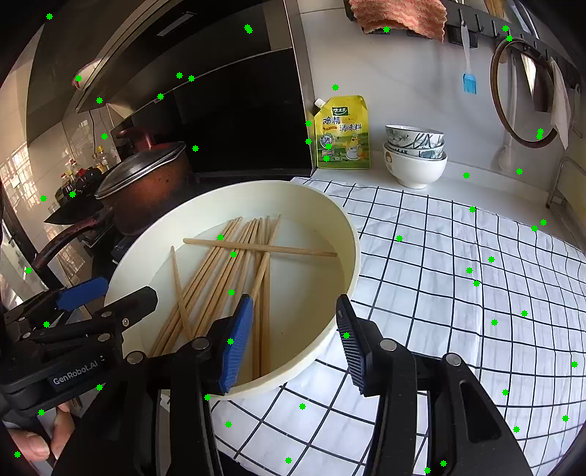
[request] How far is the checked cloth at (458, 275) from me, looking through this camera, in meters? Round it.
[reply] 0.23
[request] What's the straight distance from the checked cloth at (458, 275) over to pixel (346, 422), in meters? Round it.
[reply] 0.22
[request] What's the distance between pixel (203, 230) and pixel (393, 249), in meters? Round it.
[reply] 0.29
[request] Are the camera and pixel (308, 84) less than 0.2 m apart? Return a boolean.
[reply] False
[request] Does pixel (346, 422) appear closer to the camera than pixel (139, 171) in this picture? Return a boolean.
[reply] True
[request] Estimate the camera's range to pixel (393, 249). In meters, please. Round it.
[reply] 0.29
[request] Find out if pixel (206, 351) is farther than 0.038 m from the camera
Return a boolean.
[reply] True
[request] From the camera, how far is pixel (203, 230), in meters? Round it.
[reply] 0.34
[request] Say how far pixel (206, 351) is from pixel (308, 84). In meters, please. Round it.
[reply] 0.51
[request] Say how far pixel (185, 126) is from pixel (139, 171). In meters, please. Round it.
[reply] 0.38
